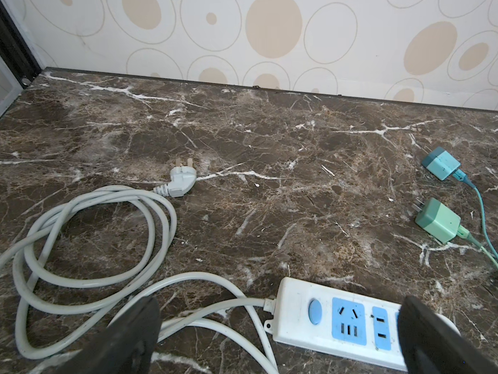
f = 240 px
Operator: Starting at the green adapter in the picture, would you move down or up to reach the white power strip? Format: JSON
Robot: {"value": "down"}
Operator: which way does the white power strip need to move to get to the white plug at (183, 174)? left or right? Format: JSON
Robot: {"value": "left"}
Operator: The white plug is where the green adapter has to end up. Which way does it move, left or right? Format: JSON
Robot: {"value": "left"}
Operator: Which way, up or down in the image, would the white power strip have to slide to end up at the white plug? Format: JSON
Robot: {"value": "up"}
